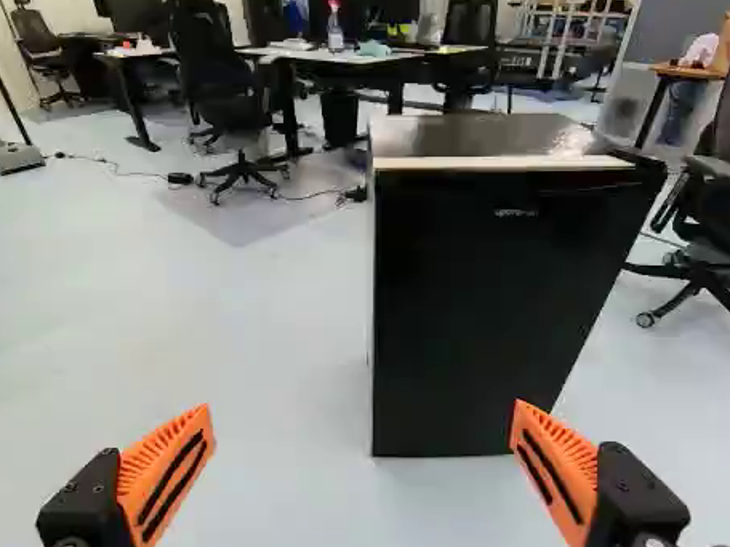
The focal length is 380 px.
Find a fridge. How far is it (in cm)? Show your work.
Location: (516, 290)
Edge pixels: (372, 285), (614, 284)
Apparent size = √((614 - 372)² + (285 - 284)²) = 242 px
Physical size ≈ 46.2 cm
Distance = focal length × physical size / apparent size = 380 × 46.2 / 242 = 72.5 cm
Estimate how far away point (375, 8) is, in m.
2.066
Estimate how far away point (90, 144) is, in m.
3.669
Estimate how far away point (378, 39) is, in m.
2.190
